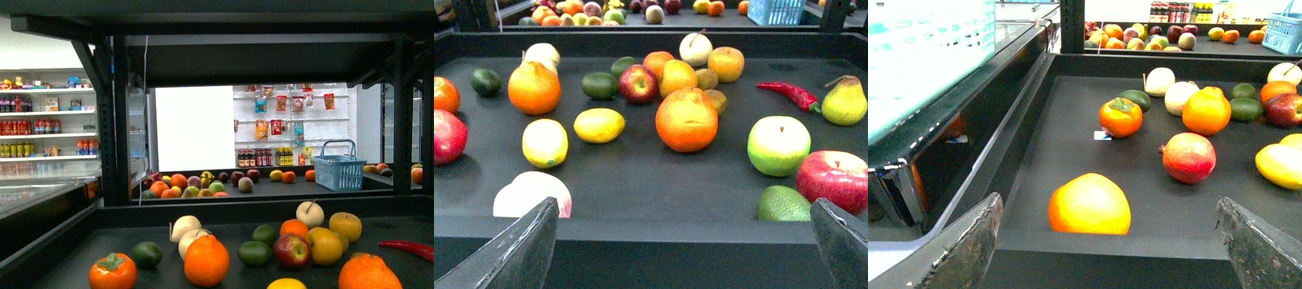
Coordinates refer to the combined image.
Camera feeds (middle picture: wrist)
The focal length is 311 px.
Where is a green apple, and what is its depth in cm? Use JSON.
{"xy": [778, 143], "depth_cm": 40.8}
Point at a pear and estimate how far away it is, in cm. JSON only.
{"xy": [844, 101], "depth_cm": 55.0}
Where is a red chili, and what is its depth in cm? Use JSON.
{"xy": [789, 94], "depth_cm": 66.5}
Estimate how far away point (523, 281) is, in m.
0.08
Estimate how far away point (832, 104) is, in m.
0.56
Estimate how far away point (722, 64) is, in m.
0.72
